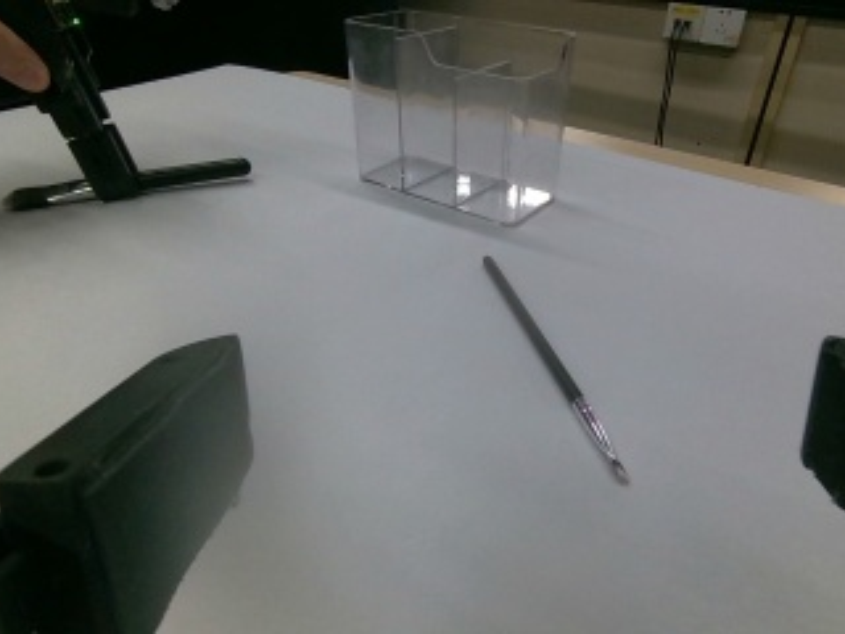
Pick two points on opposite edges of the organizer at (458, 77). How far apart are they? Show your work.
Real size ≈ 13.0 cm
Edges: (355, 104), (559, 129)
Size in the image = √((559 - 355)² + (129 - 104)²) = 206 px
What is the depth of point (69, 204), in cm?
35.1
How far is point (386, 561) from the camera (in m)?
0.166
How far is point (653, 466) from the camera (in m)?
0.196
